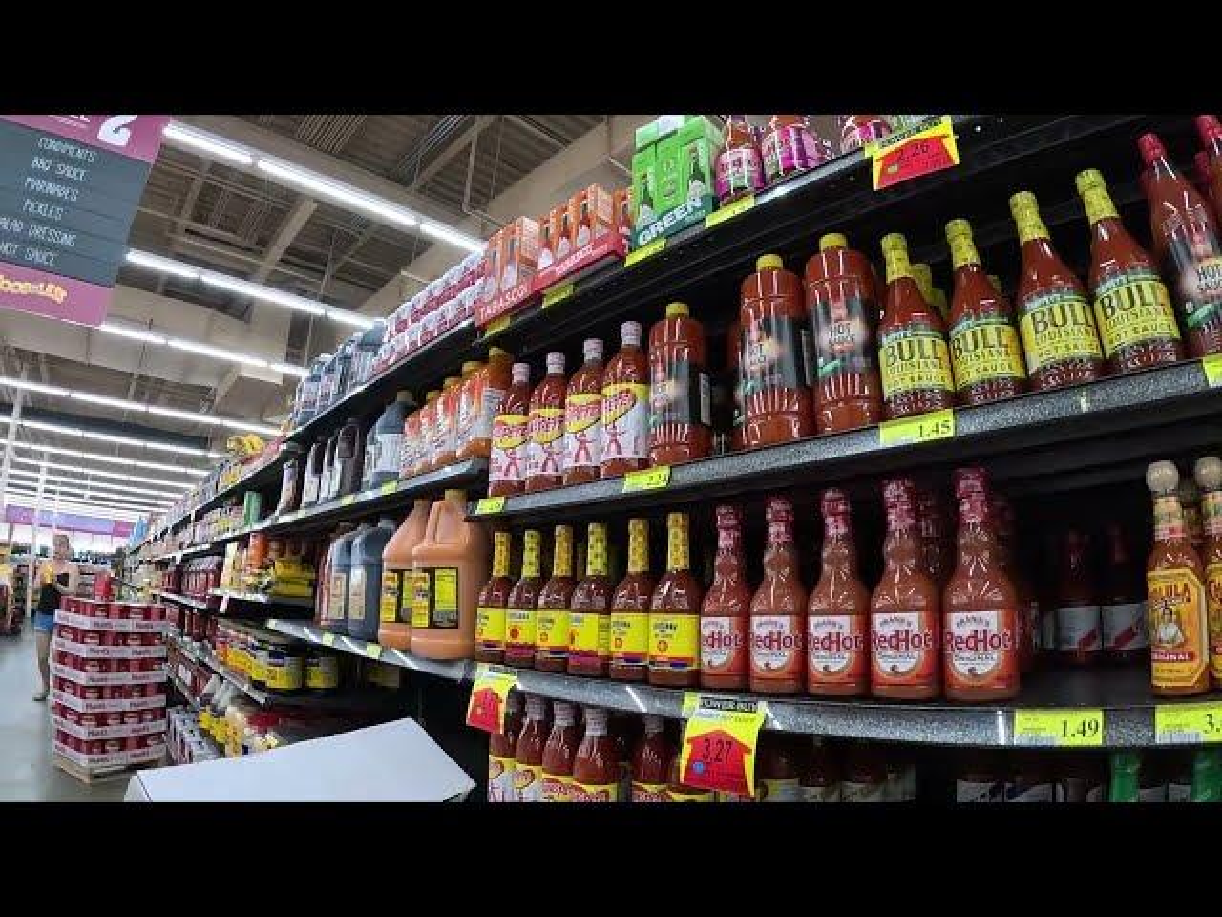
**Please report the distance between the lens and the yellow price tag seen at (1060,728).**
0.578 m

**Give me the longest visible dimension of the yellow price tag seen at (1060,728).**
0.060 m

